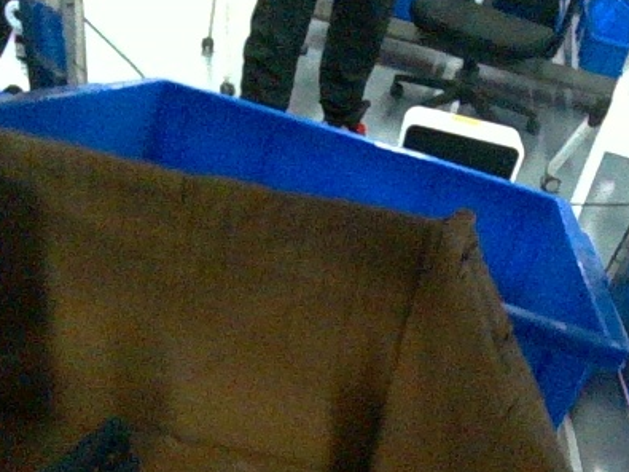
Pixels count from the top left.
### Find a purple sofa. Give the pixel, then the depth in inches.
Purple sofa not visible.

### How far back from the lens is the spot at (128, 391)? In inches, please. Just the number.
15.8

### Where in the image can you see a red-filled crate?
Not in the image.

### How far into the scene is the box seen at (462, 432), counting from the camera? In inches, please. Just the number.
9.1

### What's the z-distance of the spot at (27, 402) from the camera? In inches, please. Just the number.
15.9

